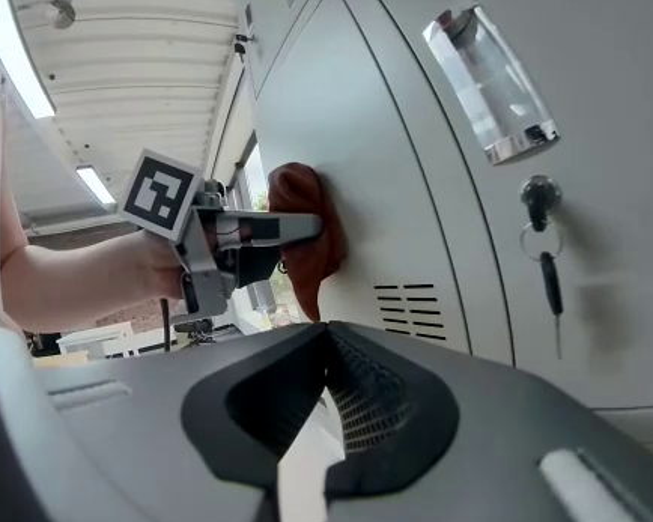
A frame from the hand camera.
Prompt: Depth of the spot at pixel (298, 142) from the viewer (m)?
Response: 0.260 meters.

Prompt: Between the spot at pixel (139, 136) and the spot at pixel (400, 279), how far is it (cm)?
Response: I'd say 301.5 centimeters.

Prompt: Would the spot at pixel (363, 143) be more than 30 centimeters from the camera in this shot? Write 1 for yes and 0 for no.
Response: 0

